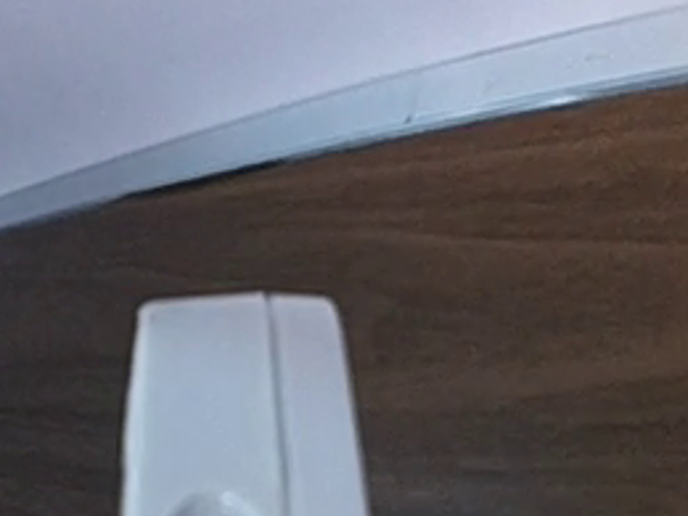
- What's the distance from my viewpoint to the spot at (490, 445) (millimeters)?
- 171 mm
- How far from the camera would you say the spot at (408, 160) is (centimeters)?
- 22.6 cm
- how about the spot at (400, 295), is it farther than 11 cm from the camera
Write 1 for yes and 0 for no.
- 1
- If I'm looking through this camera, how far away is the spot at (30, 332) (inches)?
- 12.2 in
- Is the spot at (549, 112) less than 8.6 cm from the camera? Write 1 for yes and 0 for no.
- 0
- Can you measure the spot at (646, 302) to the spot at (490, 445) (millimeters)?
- 41 mm
